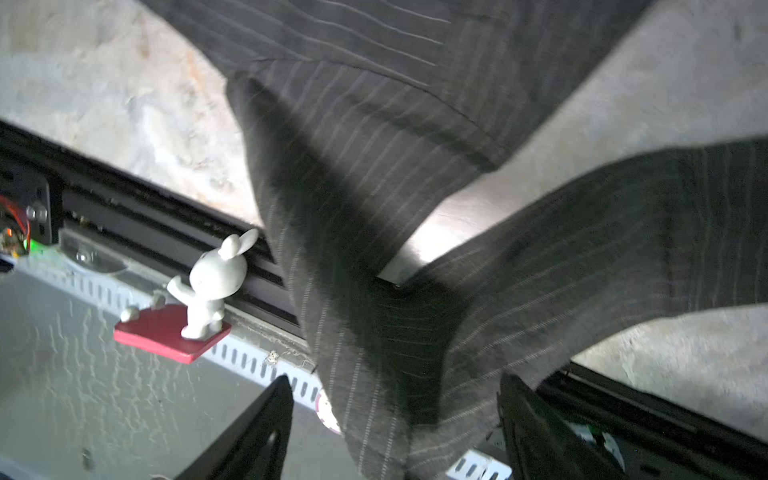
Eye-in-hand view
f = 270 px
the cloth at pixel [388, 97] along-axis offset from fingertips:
14.0 centimeters.
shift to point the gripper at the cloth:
Left by 0.1 centimeters, then up by 8.4 centimeters.
